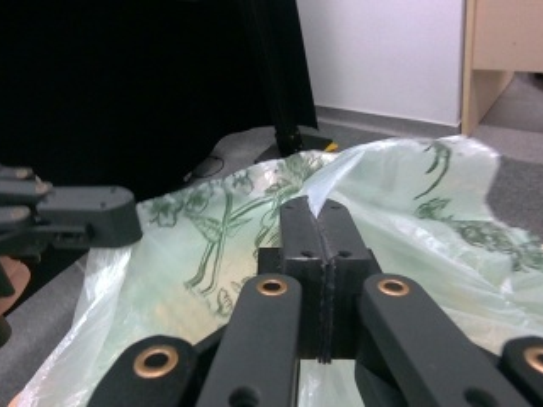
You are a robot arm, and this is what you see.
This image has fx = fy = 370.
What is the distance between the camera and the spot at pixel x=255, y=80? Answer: 167.6cm
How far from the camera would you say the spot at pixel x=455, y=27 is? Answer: 129.2cm
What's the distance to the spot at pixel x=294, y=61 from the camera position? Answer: 162.8cm
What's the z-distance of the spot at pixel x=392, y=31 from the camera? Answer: 143.4cm
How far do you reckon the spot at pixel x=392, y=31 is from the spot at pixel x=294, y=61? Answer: 42.5cm
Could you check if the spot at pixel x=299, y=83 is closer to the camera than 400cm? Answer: yes
